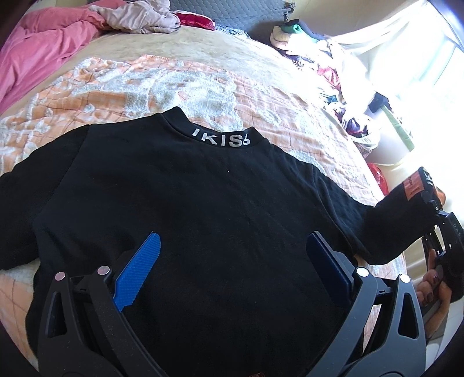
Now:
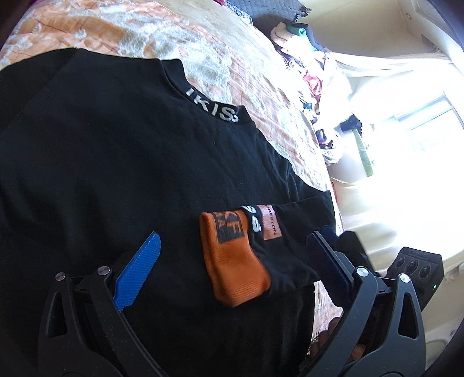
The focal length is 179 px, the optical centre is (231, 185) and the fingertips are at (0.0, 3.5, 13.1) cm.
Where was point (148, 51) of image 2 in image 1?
[152, 105]
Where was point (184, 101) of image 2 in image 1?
[191, 142]
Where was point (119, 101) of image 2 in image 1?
[133, 160]
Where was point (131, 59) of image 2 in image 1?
[135, 120]
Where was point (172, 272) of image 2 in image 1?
[197, 290]
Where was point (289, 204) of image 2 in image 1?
[320, 207]
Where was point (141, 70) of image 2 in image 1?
[146, 127]
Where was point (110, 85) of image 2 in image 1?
[123, 149]
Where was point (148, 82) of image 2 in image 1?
[155, 136]
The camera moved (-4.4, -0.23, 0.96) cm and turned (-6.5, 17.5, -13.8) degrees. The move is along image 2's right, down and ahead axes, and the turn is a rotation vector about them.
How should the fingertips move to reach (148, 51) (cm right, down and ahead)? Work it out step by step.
In image 1: (152, 105)
Lens distortion: too large to triangulate
Depth ≈ 18.3 cm
Right of the camera ≈ -12.0 cm
Down from the camera ≈ -19.3 cm
Offset = (right, down, depth) − fingertips = (-12.0, -19.3, 18.3) − (0.0, 3.5, 13.1) = (-12.0, -22.8, 5.2) cm
Between the fingers? no
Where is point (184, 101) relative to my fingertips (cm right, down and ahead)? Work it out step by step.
In image 1: (191, 142)
Lens distortion: too large to triangulate
Depth ≈ 18.3 cm
Right of the camera ≈ -5.4 cm
Down from the camera ≈ -9.5 cm
Offset = (right, down, depth) − fingertips = (-5.4, -9.5, 18.3) − (0.0, 3.5, 13.1) = (-5.4, -13.0, 5.2) cm
Between the fingers? no
